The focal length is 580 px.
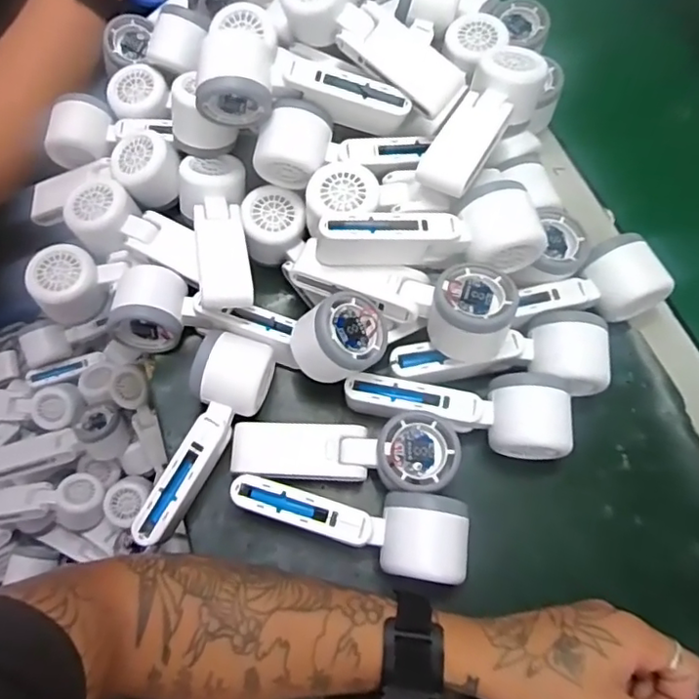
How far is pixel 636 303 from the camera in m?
0.483

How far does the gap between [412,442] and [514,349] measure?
11.1 centimetres

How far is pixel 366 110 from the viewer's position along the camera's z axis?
17.93 inches

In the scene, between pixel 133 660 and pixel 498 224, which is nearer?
pixel 133 660

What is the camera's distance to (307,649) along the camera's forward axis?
360mm

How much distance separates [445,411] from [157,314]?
235mm

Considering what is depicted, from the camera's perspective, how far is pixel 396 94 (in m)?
0.447

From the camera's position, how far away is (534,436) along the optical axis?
0.445 meters

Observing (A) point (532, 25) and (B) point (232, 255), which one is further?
(A) point (532, 25)

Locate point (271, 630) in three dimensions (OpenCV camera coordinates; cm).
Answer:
(-4.8, 17.0, 36.1)

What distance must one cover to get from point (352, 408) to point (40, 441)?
18.10 inches

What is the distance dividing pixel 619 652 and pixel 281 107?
42.4 centimetres

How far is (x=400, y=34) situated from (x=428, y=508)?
1.167 ft

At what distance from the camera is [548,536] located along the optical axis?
46.3 centimetres

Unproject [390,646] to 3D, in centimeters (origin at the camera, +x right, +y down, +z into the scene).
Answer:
(2.3, 17.5, 35.8)

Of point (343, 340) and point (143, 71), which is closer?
point (343, 340)

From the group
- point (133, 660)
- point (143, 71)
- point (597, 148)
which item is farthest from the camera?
point (597, 148)

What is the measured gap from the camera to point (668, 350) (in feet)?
1.683

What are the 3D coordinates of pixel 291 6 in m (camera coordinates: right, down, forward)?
(-0.046, -0.272, 0.442)

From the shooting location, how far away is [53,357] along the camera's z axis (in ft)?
2.434

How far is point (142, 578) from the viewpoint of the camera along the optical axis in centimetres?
36.3

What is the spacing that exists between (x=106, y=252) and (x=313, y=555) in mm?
304

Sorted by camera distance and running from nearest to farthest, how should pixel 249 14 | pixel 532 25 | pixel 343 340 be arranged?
1. pixel 343 340
2. pixel 249 14
3. pixel 532 25
